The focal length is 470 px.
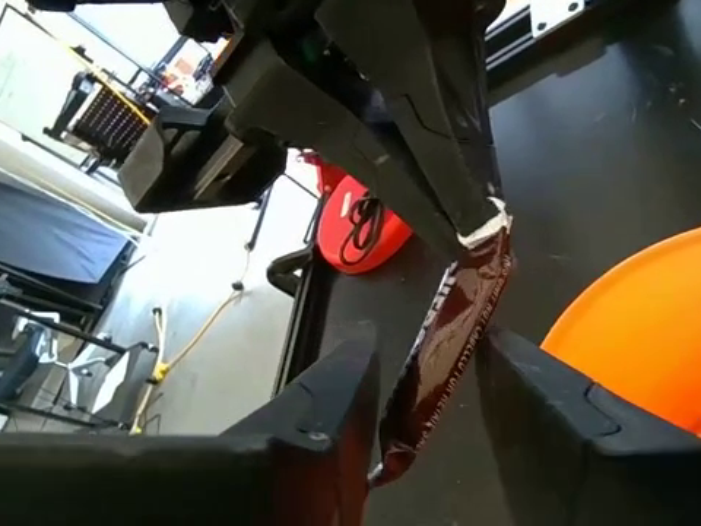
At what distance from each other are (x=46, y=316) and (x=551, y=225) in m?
3.644

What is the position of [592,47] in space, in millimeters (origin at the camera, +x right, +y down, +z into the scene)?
(214, -191, 407)

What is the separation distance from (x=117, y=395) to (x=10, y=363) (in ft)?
2.557

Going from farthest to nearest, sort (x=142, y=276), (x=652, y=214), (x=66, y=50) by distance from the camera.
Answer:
1. (x=142, y=276)
2. (x=66, y=50)
3. (x=652, y=214)

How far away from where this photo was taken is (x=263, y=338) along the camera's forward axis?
7.445 feet

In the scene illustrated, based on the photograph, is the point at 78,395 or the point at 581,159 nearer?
the point at 581,159

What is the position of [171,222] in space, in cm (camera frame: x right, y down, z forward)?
(-157.6, -35.5, 426.4)

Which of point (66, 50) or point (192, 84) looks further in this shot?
point (66, 50)

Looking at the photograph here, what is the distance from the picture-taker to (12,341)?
9.899 feet

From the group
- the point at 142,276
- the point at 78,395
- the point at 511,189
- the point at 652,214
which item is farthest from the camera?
the point at 142,276

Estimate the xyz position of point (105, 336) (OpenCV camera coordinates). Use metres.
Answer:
(-2.050, 0.621, 4.056)

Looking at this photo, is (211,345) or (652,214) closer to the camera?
(652,214)

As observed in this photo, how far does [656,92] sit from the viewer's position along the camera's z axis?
1.096ft

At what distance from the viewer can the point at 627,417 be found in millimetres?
61

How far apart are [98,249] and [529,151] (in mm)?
4693

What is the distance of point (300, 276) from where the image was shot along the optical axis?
56.0cm

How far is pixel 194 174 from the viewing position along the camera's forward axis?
16.9 cm

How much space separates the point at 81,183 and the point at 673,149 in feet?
15.528

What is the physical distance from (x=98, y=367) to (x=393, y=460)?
3.991m

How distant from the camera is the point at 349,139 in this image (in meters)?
0.125

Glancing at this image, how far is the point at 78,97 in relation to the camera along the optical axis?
6.571 feet

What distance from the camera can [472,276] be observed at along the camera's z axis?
10.1 centimetres

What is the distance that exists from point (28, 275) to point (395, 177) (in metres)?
4.687
